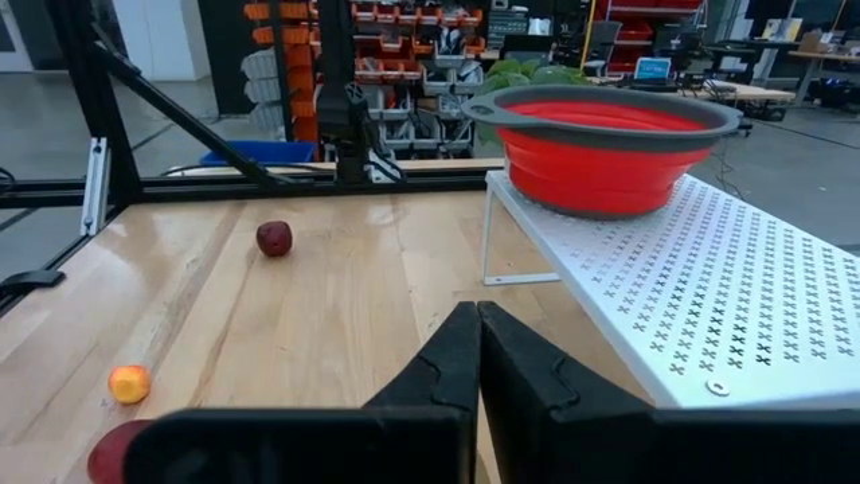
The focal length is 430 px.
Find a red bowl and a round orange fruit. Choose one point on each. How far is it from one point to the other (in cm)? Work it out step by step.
Red bowl: pixel (605, 143), depth ~ 29.3 cm
Round orange fruit: pixel (129, 383), depth ~ 34.0 cm
Difference across the image ~ 40.1 cm
Depth difference = 34.0 - 29.3 = 4.7 cm
Straight-line distance = sqrt(difference across the image**2 + depth difference**2) = sqrt(40.1**2 + 4.7**2) = 40.4 cm
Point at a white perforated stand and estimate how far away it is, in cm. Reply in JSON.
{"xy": [718, 295], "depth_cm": 26.2}
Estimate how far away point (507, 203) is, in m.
0.394
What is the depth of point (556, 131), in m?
0.301
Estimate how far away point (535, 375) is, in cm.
6.6
